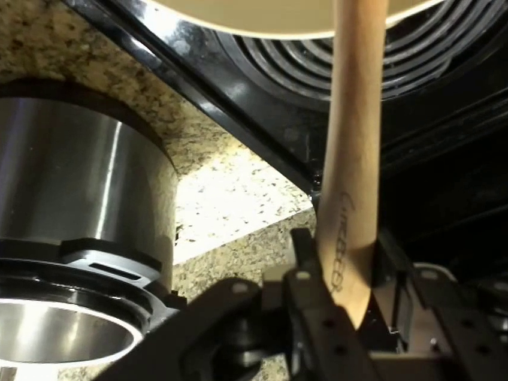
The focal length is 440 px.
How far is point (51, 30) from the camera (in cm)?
36.3
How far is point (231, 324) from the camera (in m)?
0.109
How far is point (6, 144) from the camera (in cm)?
34.4
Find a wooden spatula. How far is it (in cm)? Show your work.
Location: (348, 210)
Opposite edges: (325, 161), (378, 164)
Size in pixels = sqrt((378 - 325)^2 + (164 - 161)^2) = 53 px
Real size: about 1.9 cm
Distance from the camera = focal length * real size / size in pixels = 440 * 1.9 / 53 = 15.8 cm
